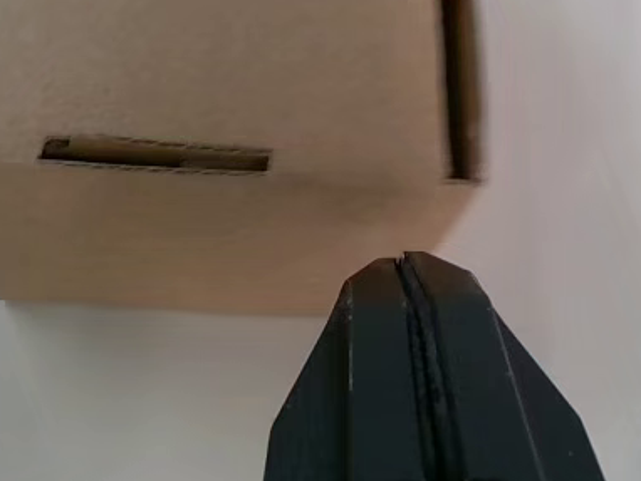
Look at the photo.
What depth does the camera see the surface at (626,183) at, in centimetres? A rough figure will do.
about 17 centimeters
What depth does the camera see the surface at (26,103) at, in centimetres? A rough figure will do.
about 10 centimeters
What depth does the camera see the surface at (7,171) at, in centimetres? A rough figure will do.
about 10 centimeters
